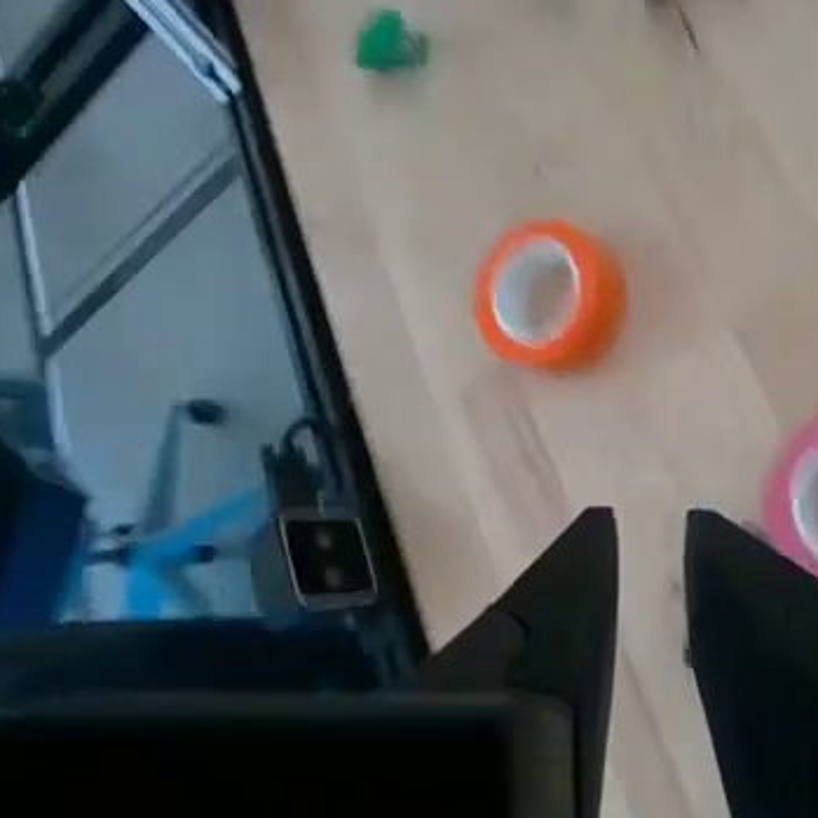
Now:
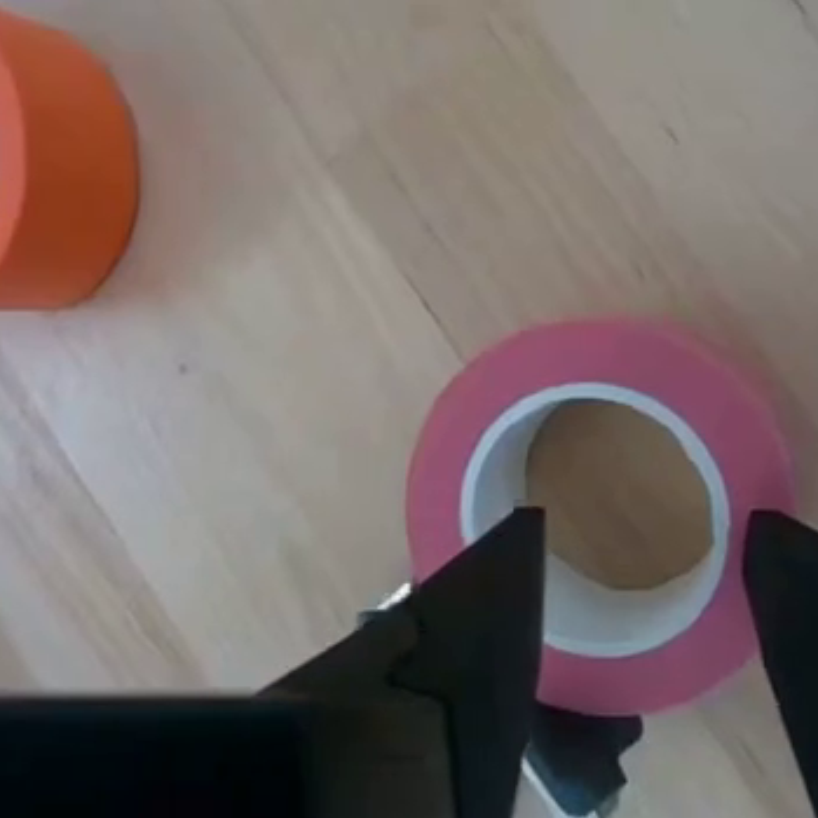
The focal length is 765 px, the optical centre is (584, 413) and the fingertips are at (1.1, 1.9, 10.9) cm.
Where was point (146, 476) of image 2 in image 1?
[590, 463]
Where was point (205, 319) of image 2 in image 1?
[643, 388]
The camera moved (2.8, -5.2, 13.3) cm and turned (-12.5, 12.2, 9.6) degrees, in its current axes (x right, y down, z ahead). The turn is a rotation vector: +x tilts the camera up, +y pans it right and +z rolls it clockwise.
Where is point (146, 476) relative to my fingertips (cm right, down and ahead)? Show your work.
Match in image 1: (590, 463)
Lens distortion: small
Corrected for the turn = (590, 463) rotated by (12.5, -12.2, -9.6) degrees = (419, 307)
Disparity in x = 419 - 146 = 273 px
Pixels from centre = 419 - 584 = -165 px
Depth = (focal length × move right - pixels from centre × move ahead) / disparity = (765 × 2.8 - (-165) × 13.3) / 273 = (2142 - (-2194.5)) / 273 = 4336.5 / 273 = 15.9 cm
Right of the camera = (x - centre x) × depth / focal length = (146 - 584) × 15.9 / 765 = -9.1 cm
Down from the camera = (y - centre y) × depth / focal length = (476 - 413) × 15.9 / 765 = 1.3 cm
Offset = (right, down, depth) - fingertips = (-9.1, 1.3, 15.9) - (1.1, 1.9, 10.9) = (-10.2, -0.6, 5.0) cm
Would the fingertips close on that exact spot? no
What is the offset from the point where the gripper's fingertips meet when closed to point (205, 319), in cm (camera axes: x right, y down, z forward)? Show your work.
Match in image 1: (643, 388)
Lens distortion: small
Corrected for the turn = (643, 388) rotated by (12.5, -12.2, -9.6) degrees = (459, 220)
Disparity in x = 459 - 205 = 254 px
Pixels from centre = 459 - 584 = -125 px
Depth = (focal length × move right - pixels from centre × move ahead) / disparity = (765 × 2.8 - (-125) × 13.3) / 254 = (2142 - (-1662.5)) / 254 = 3804.5 / 254 = 15.0 cm
Right of the camera = (x - centre x) × depth / focal length = (205 - 584) × 15.0 / 765 = -7.4 cm
Down from the camera = (y - centre y) × depth / focal length = (319 - 413) × 15.0 / 765 = -1.8 cm
Offset = (right, down, depth) - fingertips = (-7.4, -1.8, 15.0) - (1.1, 1.9, 10.9) = (-8.5, -3.7, 4.1) cm
Would the fingertips close on that exact spot? no
